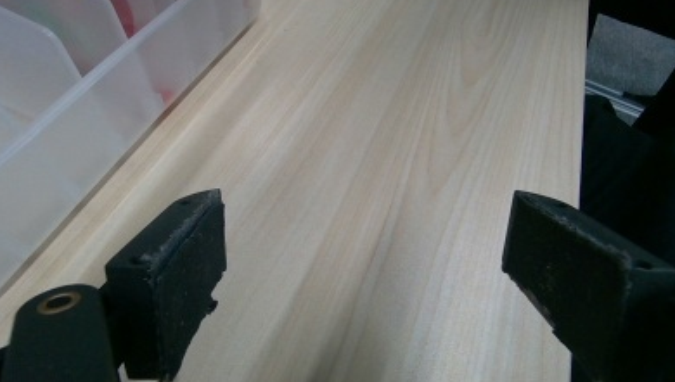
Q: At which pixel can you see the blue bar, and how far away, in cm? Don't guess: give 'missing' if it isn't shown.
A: missing
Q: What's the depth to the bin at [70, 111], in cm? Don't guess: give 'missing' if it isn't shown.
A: 11.6
